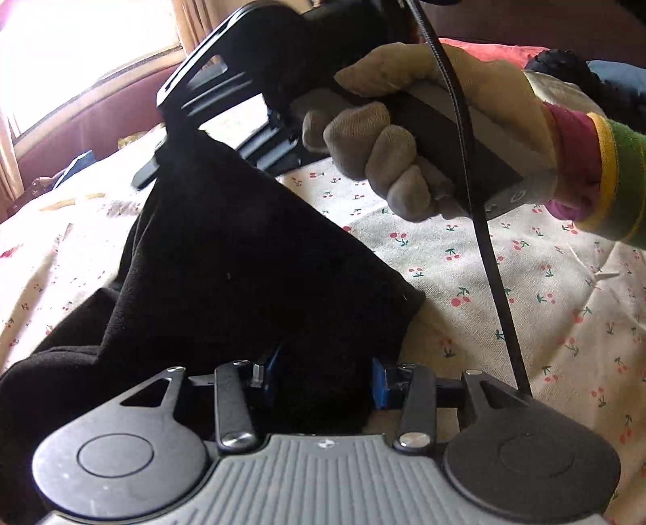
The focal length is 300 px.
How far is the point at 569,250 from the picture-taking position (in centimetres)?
19.1

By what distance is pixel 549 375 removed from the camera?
12.9cm

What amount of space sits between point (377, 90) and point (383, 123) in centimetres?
1.8

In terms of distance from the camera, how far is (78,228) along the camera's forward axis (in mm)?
369

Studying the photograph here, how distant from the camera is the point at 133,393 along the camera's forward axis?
0.07 meters

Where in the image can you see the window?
(73, 61)

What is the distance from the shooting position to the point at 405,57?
0.10 m

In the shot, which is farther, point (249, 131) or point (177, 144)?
point (249, 131)

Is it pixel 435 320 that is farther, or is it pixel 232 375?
pixel 435 320

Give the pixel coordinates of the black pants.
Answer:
(250, 275)

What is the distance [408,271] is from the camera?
0.20 m

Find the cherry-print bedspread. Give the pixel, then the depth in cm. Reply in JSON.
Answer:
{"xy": [525, 283], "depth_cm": 17.7}

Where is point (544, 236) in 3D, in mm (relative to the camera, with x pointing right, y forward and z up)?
(191, 208, 38)

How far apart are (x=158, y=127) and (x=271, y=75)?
1.83 metres

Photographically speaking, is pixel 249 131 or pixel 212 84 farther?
pixel 249 131

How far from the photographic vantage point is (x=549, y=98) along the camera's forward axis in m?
0.29

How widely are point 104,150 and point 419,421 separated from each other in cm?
212.2

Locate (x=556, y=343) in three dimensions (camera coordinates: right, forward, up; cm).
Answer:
(14.2, 14.1, -3.9)

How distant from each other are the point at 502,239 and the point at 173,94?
0.818 ft

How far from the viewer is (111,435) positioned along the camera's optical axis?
0.05 metres
